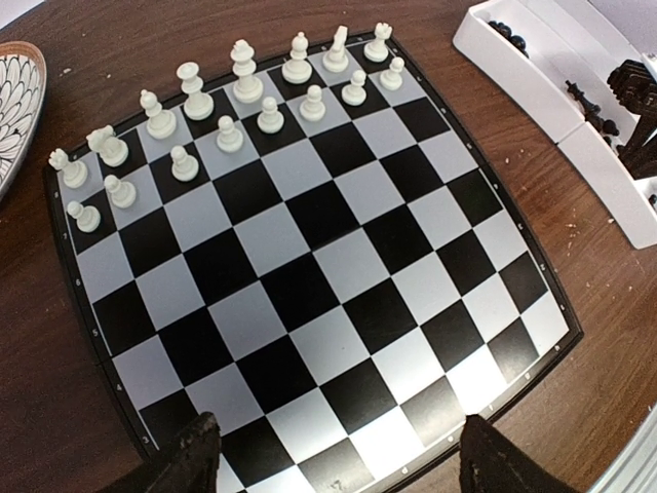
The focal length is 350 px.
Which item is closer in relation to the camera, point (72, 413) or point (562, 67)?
point (72, 413)

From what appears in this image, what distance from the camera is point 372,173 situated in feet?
0.658

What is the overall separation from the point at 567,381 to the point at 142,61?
1.351 ft

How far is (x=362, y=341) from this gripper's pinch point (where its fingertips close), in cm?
8.5

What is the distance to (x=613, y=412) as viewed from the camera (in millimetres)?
205

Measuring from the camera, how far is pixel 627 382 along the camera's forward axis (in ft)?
0.698

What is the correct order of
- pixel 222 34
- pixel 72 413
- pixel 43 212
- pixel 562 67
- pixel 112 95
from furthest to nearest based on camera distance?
1. pixel 562 67
2. pixel 222 34
3. pixel 112 95
4. pixel 43 212
5. pixel 72 413

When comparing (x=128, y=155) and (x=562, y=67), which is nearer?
(x=128, y=155)

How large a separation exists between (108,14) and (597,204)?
49.4cm

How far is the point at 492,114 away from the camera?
0.818 ft

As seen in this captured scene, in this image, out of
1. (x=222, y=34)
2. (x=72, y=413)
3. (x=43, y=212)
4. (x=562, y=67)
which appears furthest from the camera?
(x=562, y=67)

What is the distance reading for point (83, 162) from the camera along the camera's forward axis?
0.568 feet

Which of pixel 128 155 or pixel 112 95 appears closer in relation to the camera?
pixel 128 155

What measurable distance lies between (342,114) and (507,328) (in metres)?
0.168

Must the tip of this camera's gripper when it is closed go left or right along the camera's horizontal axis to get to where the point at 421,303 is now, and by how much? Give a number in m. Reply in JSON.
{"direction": "right", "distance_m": 0.045}

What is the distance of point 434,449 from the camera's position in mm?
168

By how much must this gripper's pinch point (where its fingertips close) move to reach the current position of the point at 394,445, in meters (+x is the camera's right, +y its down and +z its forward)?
(0.030, 0.048, 0.073)

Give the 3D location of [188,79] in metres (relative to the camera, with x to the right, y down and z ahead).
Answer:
(-0.082, -0.097, 0.161)

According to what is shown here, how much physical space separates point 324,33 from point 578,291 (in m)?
0.290

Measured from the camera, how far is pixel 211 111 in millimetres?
195

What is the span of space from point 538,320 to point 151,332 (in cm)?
23.0

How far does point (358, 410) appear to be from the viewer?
6.62 inches

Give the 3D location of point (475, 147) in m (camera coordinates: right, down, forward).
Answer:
(0.096, -0.076, 0.218)

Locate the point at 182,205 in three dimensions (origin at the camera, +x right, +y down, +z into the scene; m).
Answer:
(-0.088, -0.029, 0.181)

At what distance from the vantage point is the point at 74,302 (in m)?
0.160

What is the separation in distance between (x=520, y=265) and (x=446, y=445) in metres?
0.120

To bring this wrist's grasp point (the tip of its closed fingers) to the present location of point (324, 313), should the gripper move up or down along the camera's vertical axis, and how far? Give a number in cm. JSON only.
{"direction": "up", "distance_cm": 2.4}
